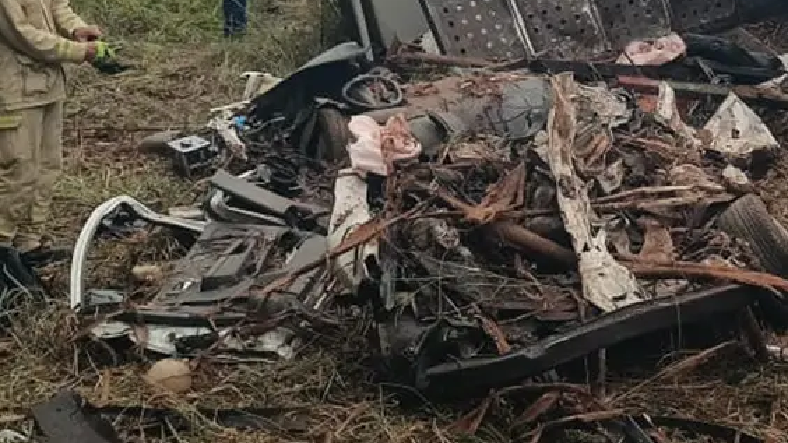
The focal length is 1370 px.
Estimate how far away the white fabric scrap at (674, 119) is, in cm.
608.2
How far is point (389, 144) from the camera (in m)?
5.453
